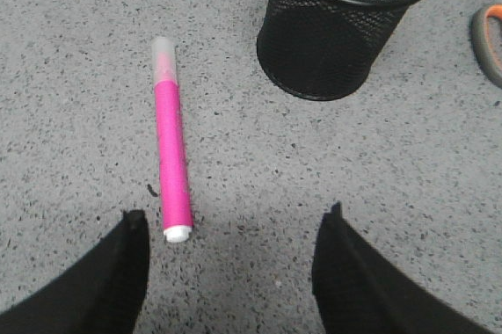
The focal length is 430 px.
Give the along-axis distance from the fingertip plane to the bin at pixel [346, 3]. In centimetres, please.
11.4 cm.

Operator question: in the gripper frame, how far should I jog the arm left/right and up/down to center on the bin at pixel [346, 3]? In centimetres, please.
Right 5.4 cm, up 5.0 cm.

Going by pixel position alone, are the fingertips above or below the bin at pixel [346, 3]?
Below.

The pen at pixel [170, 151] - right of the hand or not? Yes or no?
No.

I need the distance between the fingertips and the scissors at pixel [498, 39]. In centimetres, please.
29.8 cm.

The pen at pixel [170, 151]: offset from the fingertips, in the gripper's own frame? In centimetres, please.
Left 3.5 cm, down 3.3 cm, forward 12.9 cm.

